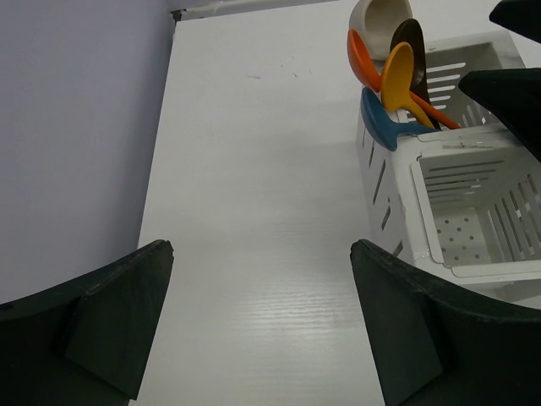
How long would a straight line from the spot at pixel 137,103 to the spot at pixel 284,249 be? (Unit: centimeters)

28.3 centimeters

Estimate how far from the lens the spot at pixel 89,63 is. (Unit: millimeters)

351 millimeters

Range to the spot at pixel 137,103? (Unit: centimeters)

44.0 centimeters

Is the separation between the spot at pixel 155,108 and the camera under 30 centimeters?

No

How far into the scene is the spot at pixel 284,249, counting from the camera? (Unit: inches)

13.4 inches

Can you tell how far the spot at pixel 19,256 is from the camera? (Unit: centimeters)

26.0 centimeters

